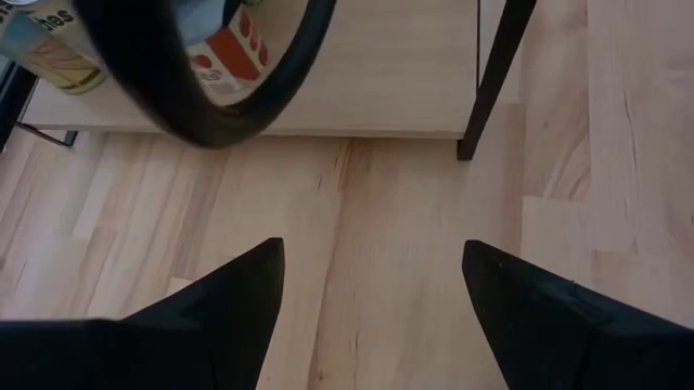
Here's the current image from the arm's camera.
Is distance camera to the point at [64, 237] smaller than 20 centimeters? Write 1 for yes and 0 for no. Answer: 0
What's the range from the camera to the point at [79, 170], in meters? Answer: 0.344 meters.
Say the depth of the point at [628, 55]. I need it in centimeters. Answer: 28.2 centimeters.
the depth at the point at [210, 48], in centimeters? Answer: 24.6 centimeters.
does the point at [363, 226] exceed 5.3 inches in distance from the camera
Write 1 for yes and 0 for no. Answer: 1
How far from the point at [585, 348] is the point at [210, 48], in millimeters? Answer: 267 millimeters.
